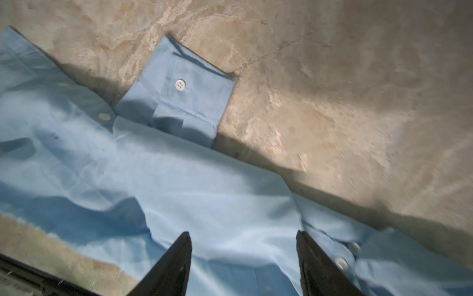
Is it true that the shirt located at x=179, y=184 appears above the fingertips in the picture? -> Yes
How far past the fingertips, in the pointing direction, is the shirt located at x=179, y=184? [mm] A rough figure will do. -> 88 millimetres
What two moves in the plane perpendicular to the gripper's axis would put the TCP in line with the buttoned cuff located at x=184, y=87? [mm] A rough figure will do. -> Left by 67 millimetres / up by 57 millimetres
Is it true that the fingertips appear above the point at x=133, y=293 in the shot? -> Yes
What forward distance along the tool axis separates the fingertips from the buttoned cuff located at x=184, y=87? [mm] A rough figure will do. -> 145 millimetres
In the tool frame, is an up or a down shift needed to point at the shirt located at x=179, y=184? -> Down
